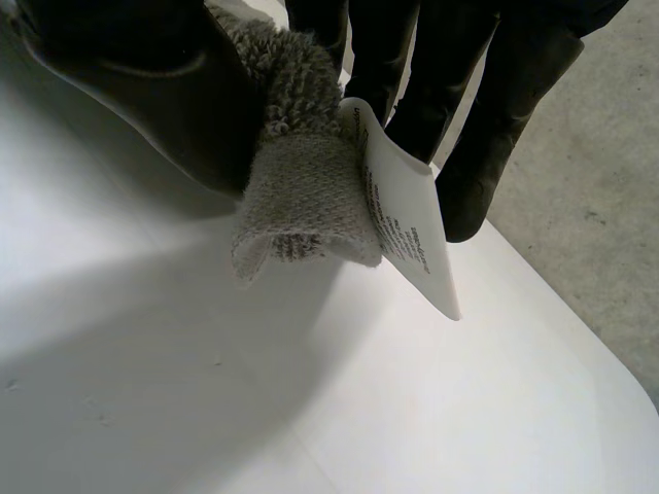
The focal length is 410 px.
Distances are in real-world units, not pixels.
1. How much is the distance from point (350, 332) to point (140, 159)?
14.0 centimetres.
2. Please compare point (344, 462) and point (548, 465) and say which is nearer to the camera.
Point (344, 462).
3. Okay, point (350, 332) versus point (554, 145): which one's closer to the camera?
Point (350, 332).
4. How far away does point (19, 286) sit from the point where this was shot?
12.7 centimetres.
5. What is the distance between the camera and point (140, 159)?
20.2 centimetres.
